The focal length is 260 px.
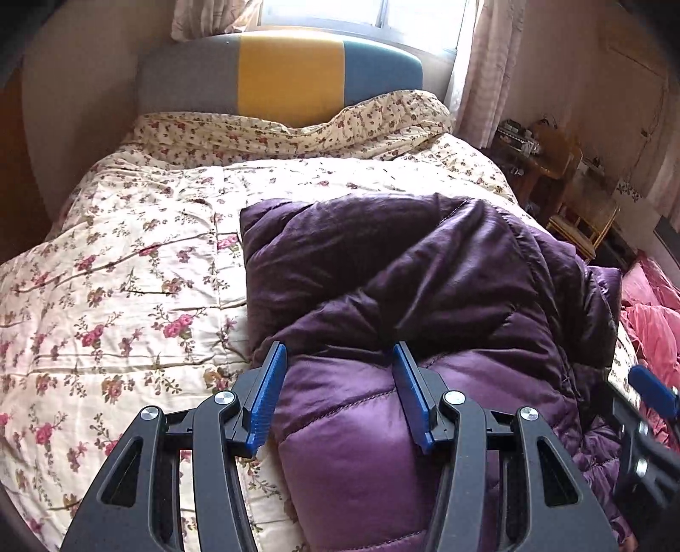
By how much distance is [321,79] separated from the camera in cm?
73.5

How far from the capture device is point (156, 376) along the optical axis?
0.162 m

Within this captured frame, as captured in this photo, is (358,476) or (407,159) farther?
(407,159)

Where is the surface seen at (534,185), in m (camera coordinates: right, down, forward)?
(1.243, -0.626, 1.243)

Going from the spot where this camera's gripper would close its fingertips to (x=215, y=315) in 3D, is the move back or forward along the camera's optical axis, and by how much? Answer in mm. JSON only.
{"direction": "forward", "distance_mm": 85}

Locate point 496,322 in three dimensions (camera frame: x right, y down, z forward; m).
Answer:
(0.077, 0.019, 0.111)

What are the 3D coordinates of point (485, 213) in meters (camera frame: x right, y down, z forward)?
(0.084, -0.041, 0.131)

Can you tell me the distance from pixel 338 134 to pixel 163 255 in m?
0.789

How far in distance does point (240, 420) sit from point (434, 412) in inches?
2.44

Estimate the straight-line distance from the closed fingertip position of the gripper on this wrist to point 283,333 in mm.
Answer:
34

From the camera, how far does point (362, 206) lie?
5.84 inches

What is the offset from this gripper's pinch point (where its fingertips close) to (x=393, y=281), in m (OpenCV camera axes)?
(0.027, -0.036, 0.001)

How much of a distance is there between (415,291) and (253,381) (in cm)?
8.7

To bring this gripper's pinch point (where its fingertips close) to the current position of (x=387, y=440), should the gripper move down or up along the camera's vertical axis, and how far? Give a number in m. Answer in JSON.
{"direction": "down", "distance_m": 0.029}

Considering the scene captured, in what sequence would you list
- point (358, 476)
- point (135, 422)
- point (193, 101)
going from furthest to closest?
point (193, 101) → point (358, 476) → point (135, 422)

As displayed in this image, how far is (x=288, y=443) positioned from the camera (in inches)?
4.19

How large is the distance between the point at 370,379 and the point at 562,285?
0.407 ft

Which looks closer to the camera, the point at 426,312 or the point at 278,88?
the point at 426,312

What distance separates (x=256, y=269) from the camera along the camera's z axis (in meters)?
0.164

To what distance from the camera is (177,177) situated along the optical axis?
1.622 feet

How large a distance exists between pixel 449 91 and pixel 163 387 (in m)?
1.592

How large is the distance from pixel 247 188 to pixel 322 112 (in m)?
0.572

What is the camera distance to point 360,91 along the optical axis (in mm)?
810

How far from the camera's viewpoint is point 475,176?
76.4cm

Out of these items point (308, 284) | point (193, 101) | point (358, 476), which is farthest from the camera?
point (193, 101)

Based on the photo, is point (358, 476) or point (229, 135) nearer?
point (358, 476)

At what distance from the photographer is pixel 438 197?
0.477 ft
